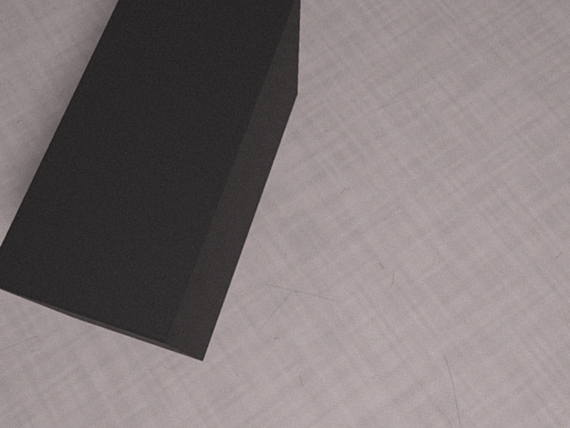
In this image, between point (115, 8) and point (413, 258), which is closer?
point (115, 8)

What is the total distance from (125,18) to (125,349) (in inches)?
4.66

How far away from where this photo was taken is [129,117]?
17.3 cm

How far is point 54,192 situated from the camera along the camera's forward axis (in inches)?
6.54

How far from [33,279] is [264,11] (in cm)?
10.3

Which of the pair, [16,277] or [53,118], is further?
[53,118]

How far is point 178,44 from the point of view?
18.0cm

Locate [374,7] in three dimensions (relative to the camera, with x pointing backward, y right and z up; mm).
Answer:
(-269, 40, 93)

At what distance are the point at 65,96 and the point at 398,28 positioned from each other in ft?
0.486

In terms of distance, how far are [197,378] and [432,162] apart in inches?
4.99

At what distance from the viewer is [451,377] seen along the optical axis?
0.725 feet

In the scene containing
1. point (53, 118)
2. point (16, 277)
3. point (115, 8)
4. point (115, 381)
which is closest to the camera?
point (16, 277)

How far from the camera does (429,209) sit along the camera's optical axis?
0.240m

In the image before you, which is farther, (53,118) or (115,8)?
(53,118)

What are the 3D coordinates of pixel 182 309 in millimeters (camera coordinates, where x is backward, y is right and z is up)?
(-162, -28, -26)

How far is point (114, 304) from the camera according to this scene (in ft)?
0.514

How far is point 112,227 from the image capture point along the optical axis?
16.3 cm

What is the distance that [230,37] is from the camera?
0.181 meters

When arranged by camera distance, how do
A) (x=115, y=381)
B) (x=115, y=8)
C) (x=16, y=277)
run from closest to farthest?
1. (x=16, y=277)
2. (x=115, y=8)
3. (x=115, y=381)

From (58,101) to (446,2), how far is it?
6.95 inches

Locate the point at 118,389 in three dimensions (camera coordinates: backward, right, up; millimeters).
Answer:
(-220, -61, -64)

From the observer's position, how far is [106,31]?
0.596 feet

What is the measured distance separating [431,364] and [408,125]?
0.321ft
